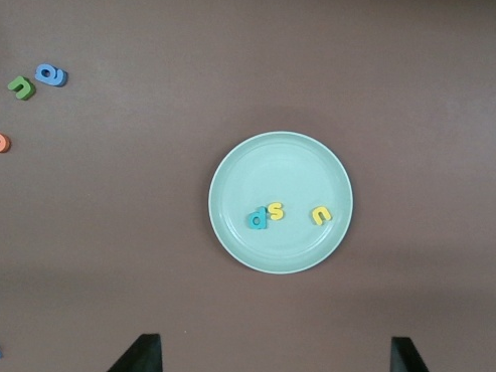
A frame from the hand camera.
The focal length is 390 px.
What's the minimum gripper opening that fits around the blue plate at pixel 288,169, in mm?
198 mm
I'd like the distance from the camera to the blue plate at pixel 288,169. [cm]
55.3 cm
